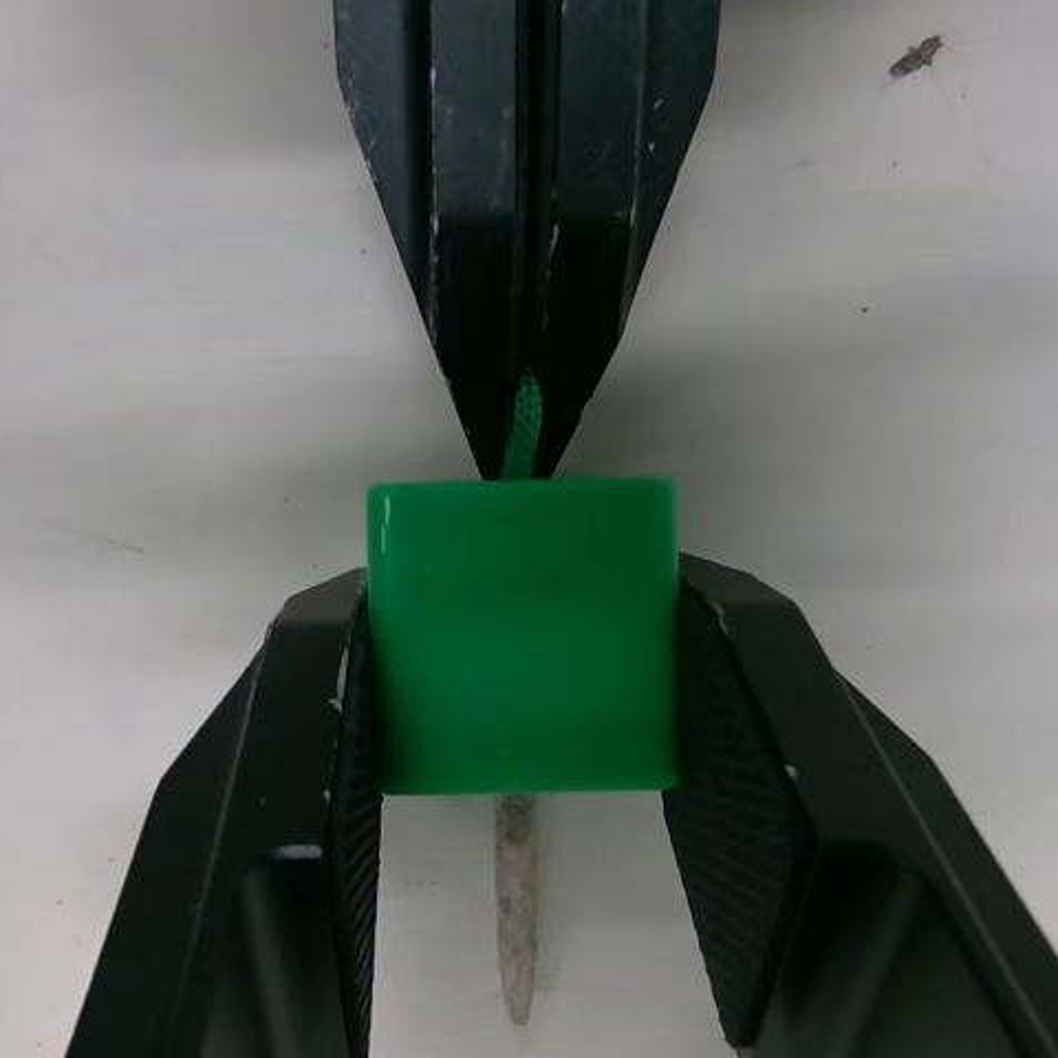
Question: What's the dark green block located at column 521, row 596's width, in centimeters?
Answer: 2.8 centimeters

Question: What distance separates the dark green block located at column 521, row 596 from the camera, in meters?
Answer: 0.079 meters

